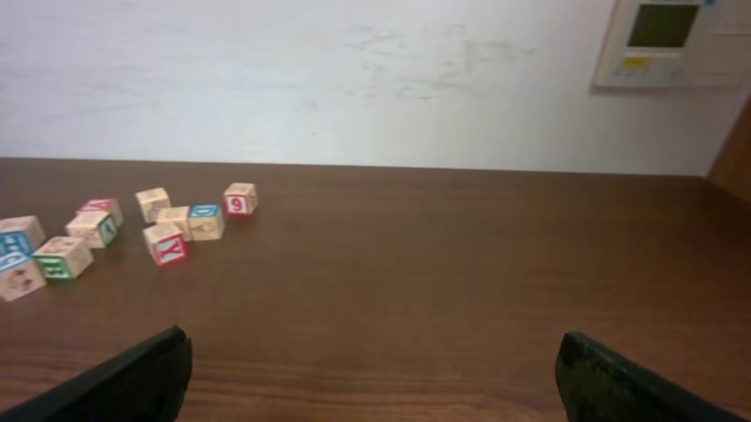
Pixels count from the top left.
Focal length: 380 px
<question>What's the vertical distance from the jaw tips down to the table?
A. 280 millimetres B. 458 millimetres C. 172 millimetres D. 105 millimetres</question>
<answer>C</answer>
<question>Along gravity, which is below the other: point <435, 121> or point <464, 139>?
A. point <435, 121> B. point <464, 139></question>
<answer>B</answer>
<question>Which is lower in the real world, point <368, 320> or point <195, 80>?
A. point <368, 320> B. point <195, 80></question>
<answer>A</answer>
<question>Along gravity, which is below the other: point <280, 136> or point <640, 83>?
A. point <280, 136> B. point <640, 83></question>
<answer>A</answer>
